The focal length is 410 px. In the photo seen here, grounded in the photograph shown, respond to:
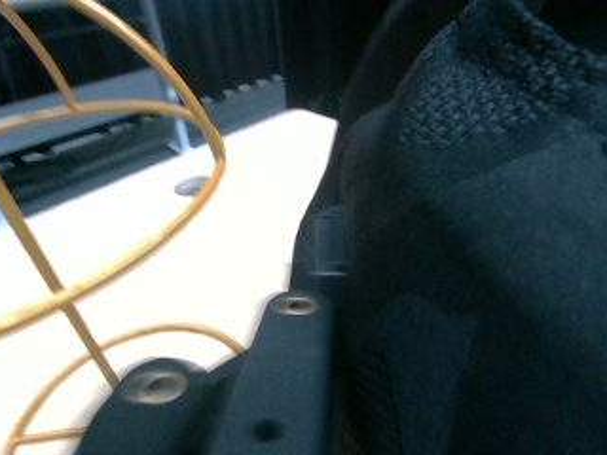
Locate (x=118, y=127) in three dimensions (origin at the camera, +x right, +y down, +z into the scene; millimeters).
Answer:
(-968, -523, 2192)

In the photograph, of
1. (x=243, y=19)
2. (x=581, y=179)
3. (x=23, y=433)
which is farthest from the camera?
(x=243, y=19)

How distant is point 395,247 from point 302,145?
0.52m

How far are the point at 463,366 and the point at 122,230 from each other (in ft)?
1.44

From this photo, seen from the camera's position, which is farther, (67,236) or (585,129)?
(67,236)

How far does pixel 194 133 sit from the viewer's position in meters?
2.18

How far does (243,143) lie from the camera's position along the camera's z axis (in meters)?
0.59

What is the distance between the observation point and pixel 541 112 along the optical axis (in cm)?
6.4

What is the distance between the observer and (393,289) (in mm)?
70

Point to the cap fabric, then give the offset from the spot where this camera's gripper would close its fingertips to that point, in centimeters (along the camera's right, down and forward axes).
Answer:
(533,285), offset (1.8, 0.0, -5.8)

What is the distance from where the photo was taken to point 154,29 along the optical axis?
1.61 m

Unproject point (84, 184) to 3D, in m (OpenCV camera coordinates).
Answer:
(-0.937, -0.183, 1.794)

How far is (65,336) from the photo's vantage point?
1.083 ft

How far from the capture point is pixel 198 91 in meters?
2.35

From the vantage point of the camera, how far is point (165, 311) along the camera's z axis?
1.124 ft

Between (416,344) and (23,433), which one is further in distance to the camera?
(23,433)

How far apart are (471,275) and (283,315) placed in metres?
0.03

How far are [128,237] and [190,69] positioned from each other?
205.8 cm
